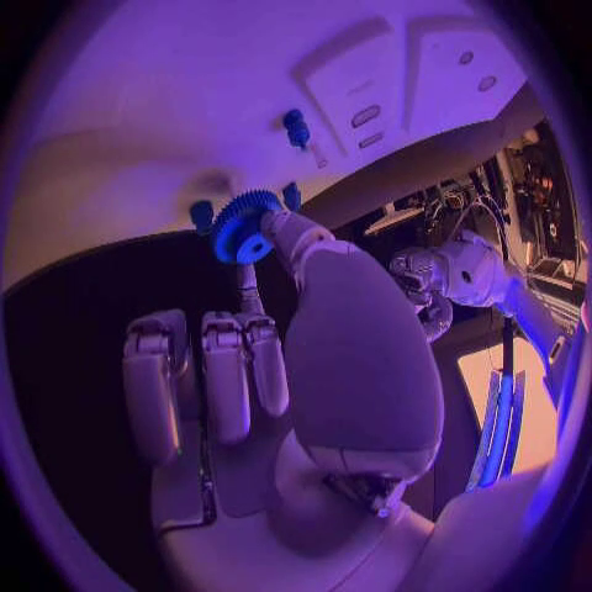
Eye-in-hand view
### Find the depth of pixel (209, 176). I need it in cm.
Approx. 10.1 centimeters.

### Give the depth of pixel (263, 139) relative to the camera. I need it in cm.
Approx. 9.2 centimeters.

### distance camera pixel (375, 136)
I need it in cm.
Approx. 11.1 centimeters.

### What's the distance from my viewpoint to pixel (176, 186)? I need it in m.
Approx. 0.091 meters.

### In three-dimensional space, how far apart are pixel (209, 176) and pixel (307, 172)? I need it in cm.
Approx. 9.9 centimeters.

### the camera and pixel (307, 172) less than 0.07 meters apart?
No.

